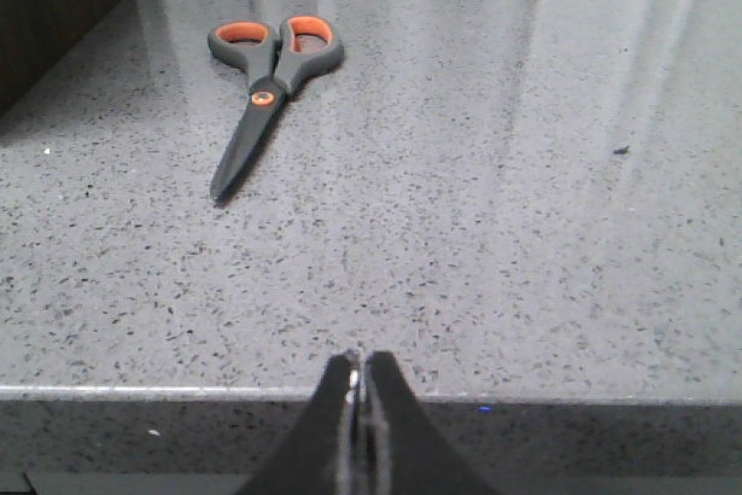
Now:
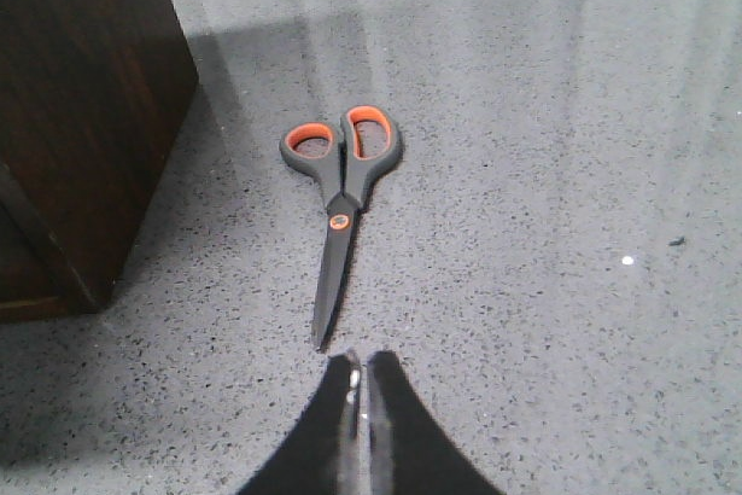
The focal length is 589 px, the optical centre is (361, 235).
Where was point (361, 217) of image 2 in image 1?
[287, 104]
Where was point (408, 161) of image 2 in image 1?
[347, 67]
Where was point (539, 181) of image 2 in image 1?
[483, 95]
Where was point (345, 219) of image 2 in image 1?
[269, 96]
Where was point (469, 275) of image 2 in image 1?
[400, 159]
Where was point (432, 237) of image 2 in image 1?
[364, 126]
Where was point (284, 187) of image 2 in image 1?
[206, 74]
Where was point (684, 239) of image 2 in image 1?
[628, 149]
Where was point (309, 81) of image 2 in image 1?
[252, 0]
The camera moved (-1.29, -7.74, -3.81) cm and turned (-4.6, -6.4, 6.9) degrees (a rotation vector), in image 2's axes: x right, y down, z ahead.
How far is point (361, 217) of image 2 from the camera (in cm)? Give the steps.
Match in image 1: (287, 104)
Lens distortion: small
Corrected for the turn = (287, 104) rotated by (4.6, 6.4, -6.9) degrees = (334, 61)
Parallax in y = 61 - 217 = -156 px
Pixels from centre = 61 - 235 = -174 px
Depth = (focal length * move down - pixels from centre * move ahead) / parallax = (589 * (-7.74) - (-174) * (-3.81)) / (-156) = (-4558.86 - 662.94) / (-156) = -5221.8 / (-156) = 33.5 cm
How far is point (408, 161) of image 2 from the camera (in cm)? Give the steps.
Match in image 1: (347, 67)
Lens distortion: small
Corrected for the turn = (347, 67) rotated by (4.6, 6.4, -6.9) degrees = (390, 13)
Parallax in y = 13 - 161 = -148 px
Pixels from centre = 13 - 235 = -222 px
Depth = (focal length * move down - pixels from centre * move ahead) / parallax = (589 * (-7.74) - (-222) * (-3.81)) / (-148) = (-4558.86 - 845.82) / (-148) = -5404.68 / (-148) = 36.5 cm
